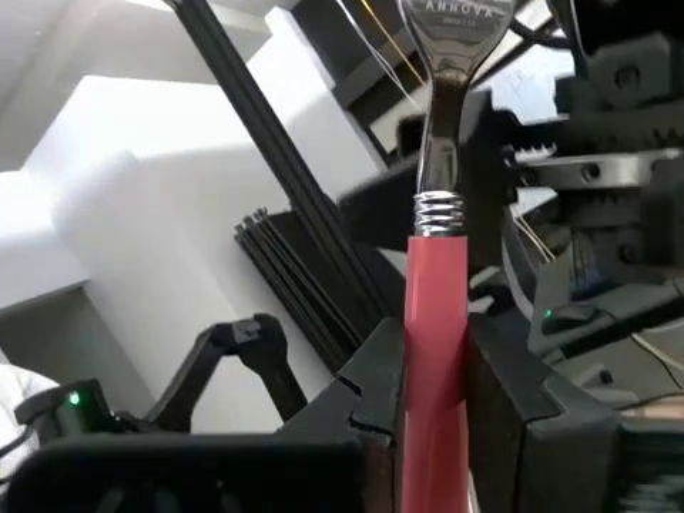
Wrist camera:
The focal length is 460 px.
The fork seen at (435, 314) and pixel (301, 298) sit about 2.88 m from each other.
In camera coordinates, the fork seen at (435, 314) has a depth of 0.10 m.
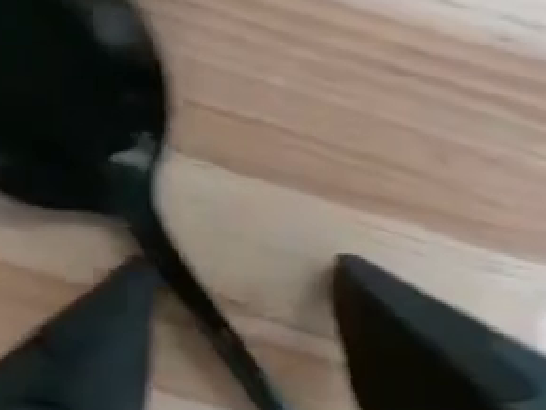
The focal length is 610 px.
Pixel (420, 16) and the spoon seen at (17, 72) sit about 0.07 m from each other.
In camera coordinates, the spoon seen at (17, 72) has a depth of 0.09 m.
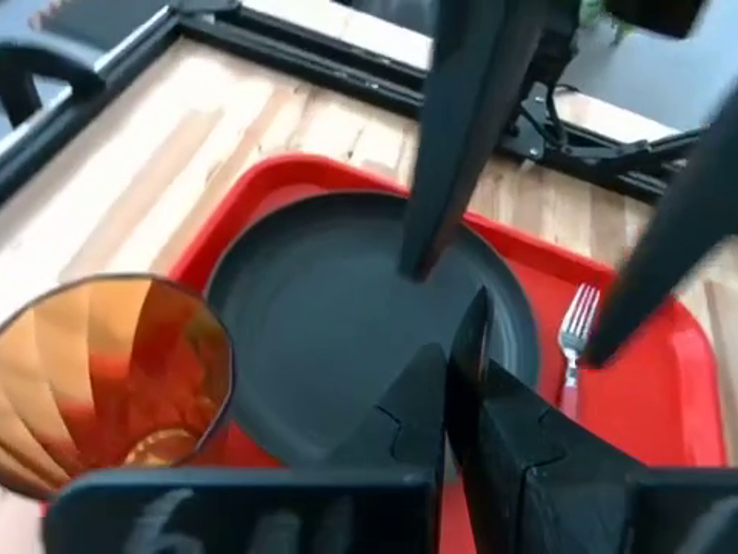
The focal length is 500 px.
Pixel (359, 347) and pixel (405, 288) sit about 0.07 m from each other.
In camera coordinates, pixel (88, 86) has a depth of 0.47 m.
